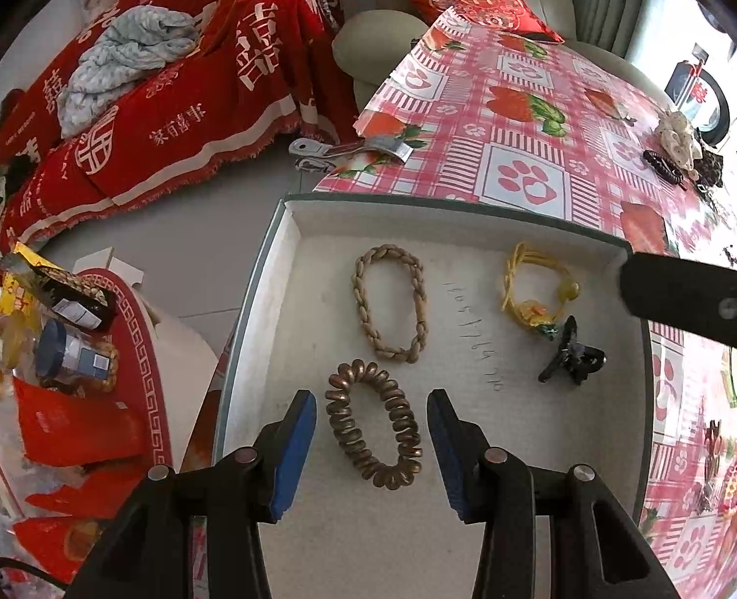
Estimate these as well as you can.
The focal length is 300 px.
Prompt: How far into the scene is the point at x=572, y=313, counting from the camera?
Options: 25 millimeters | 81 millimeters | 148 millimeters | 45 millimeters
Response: 148 millimeters

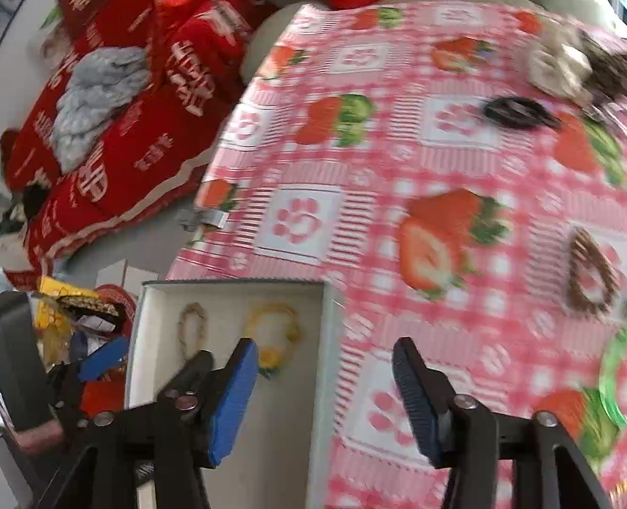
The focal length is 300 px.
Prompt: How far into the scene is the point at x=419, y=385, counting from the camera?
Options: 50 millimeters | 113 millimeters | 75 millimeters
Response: 75 millimeters

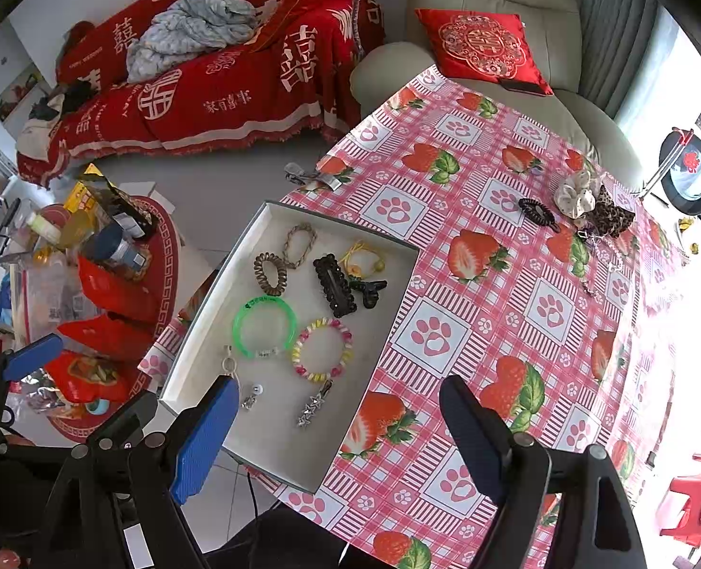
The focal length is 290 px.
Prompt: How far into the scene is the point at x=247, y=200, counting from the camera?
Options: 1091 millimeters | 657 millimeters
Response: 1091 millimeters

